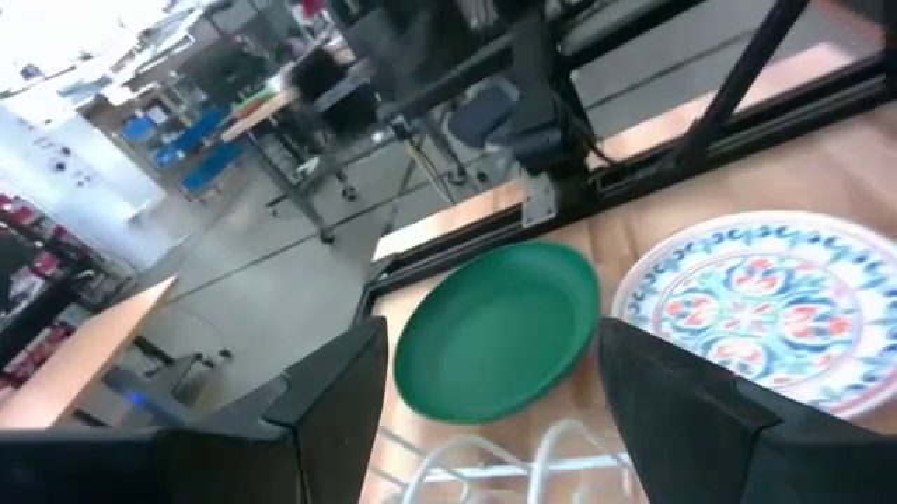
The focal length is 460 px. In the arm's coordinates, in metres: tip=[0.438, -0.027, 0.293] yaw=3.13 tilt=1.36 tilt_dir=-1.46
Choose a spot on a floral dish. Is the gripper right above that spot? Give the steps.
Floral dish: at (771, 308)
Spot straight below the gripper: below the picture
Error right in the picture: about 0.140 m
Error up in the picture: about 0.218 m
Picture right, in the arm's axes = (cos(yaw), sin(yaw)) = (cos(3.13), sin(3.13)) = (-1.000, 0.012)
Picture up, in the arm's axes = (-sin(yaw), cos(yaw)) = (-0.012, -1.000)
Move = error right * picture right + error up * picture up = 0.140 * (-1.000, 0.012) + 0.218 * (-0.012, -1.000) = (-0.143, -0.216) m
Goal = tip + move = (0.438, -0.027) + (-0.143, -0.216) = (0.295, -0.243) m
Distance to move = sqrt((-0.143)^2 + (-0.216)^2) = 0.259 m
Lined up (within 0.02 m)? 0.259 >= 0.02, so no
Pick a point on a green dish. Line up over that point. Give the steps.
Green dish: at (499, 336)
Spot straight below the gripper: below the picture
Error right in the picture: about -0.111 m
Error up in the picture: about 0.311 m
Picture right, in the arm's axes = (cos(yaw), sin(yaw)) = (cos(3.13), sin(3.13)) = (-1.000, 0.012)
Picture up, in the arm's axes = (-sin(yaw), cos(yaw)) = (-0.012, -1.000)
Move = error right * picture right + error up * picture up = -0.111 * (-1.000, 0.012) + 0.311 * (-0.012, -1.000) = (0.107, -0.312) m
Goal = tip + move = (0.438, -0.027) + (0.107, -0.312) = (0.545, -0.339) m
Distance to move = sqrt(0.107^2 + (-0.312)^2) = 0.330 m
Lined up already (within 0.02 m)? 0.330 >= 0.02, so no
